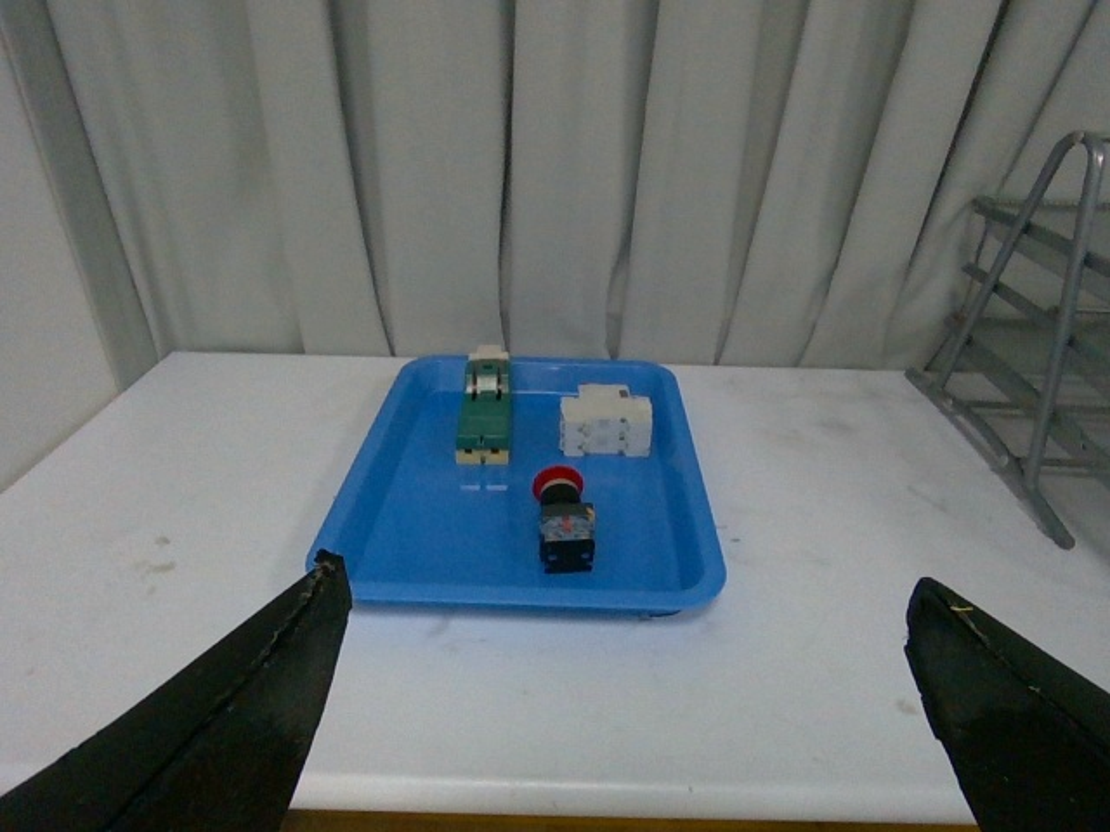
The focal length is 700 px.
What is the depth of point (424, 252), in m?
0.669
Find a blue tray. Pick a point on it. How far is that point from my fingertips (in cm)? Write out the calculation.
Where the fingertips would meet: at (615, 571), depth ~ 10.2 cm
Blue tray: at (417, 553), depth ~ 48.3 cm
Ahead = object depth - fingertip depth = 48.3 - 10.2 = 38.1 cm
Right of the fingertips ~ -10.5 cm
Down from the fingertips ~ 6.8 cm
Straight-line distance = sqrt(ahead**2 + right**2 + down**2) = sqrt(38.1**2 + (-10.5)**2 + 6.8**2) = 40.1 cm
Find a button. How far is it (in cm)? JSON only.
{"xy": [564, 519], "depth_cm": 46.6}
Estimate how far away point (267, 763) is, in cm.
7.9
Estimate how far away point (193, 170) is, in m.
0.630
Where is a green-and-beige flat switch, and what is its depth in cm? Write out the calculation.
Location: (483, 413)
Edge pixels: (462, 408), (510, 408)
Apparent size = 510 - 462 = 48 px
True size ~ 4.2 cm
Depth = focal length * true size / apparent size = 700 * 4.2 / 48 = 61.2 cm
